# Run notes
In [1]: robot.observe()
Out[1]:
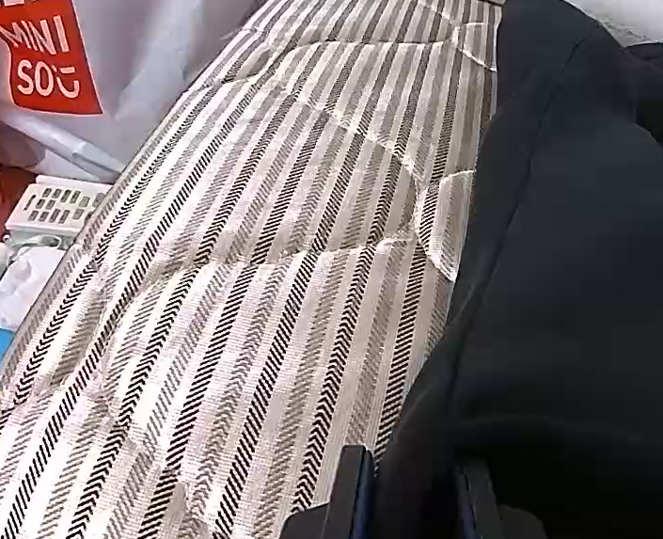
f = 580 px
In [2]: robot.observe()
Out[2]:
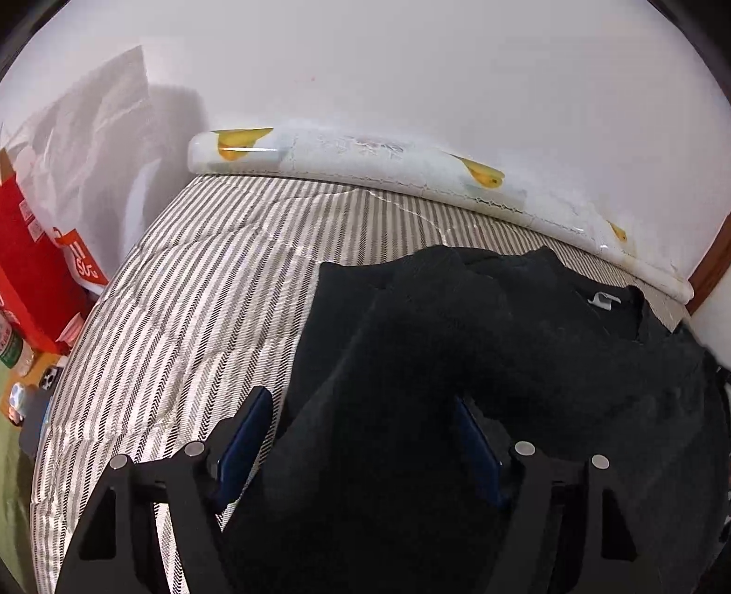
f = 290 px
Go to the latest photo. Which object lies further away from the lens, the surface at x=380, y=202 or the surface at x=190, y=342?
The surface at x=380, y=202.
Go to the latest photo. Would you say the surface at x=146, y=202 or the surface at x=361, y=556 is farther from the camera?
The surface at x=146, y=202.
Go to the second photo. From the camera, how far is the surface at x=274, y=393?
12 cm.
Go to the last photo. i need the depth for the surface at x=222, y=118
25 cm.
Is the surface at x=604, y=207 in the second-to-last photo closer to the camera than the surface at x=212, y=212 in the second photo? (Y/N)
Y.
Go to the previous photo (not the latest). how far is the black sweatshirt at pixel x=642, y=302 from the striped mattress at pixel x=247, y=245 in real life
11 cm.
